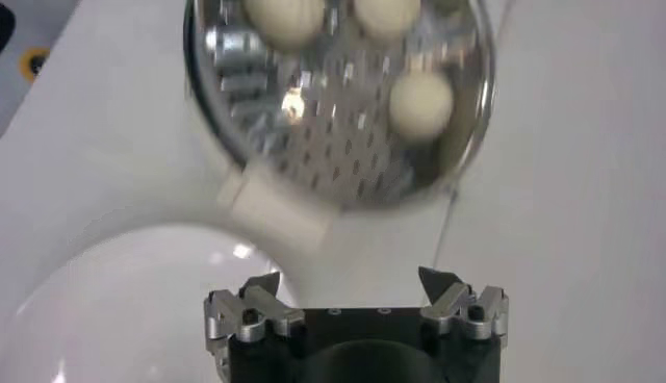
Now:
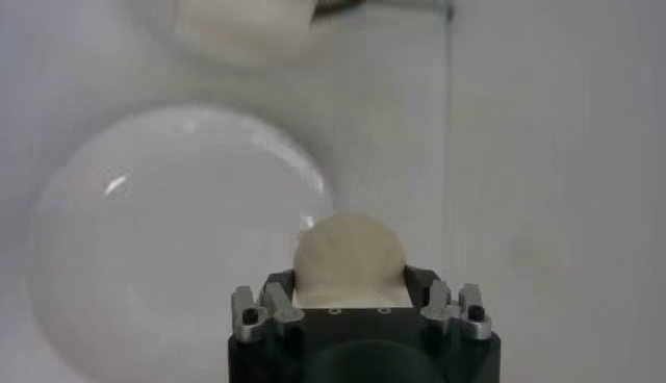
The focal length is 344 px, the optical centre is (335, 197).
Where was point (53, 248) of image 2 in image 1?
[36, 322]
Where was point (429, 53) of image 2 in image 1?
[427, 222]
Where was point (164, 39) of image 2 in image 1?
[209, 162]
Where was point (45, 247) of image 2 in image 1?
[29, 319]
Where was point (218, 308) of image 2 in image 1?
out of view
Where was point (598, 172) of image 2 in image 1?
out of view
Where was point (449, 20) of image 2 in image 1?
[452, 202]
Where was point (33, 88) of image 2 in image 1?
[86, 179]
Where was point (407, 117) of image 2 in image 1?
[392, 273]
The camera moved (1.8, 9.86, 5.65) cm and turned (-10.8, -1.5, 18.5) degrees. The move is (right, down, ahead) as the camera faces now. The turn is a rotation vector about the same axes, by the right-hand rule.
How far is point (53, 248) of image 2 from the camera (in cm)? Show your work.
Match in image 1: (36, 322)
Lens distortion: small
Without the rotation = (36, 322) rotated by (10.8, 1.5, -18.5) degrees = (111, 329)
Disparity in y = 329 − 248 = 81 px
Pixels from centre = 329 − 197 = 132 px
Depth = (focal length × move down − pixels from centre × move ahead) / disparity = (344 × 9.86 − 132 × 5.65) / 81 = (3391.84 − 745.8) / 81 = 2646.04 / 81 = 32.7 cm
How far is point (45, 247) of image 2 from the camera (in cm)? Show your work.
Match in image 1: (29, 319)
Lens distortion: small
Without the rotation = (29, 319) rotated by (10.8, 1.5, -18.5) degrees = (104, 329)
Disparity in y = 329 − 247 = 82 px
Pixels from centre = 329 − 197 = 132 px
Depth = (focal length × move down − pixels from centre × move ahead) / disparity = (344 × 9.86 − 132 × 5.65) / 82 = (3391.84 − 745.8) / 82 = 2646.04 / 82 = 32.3 cm
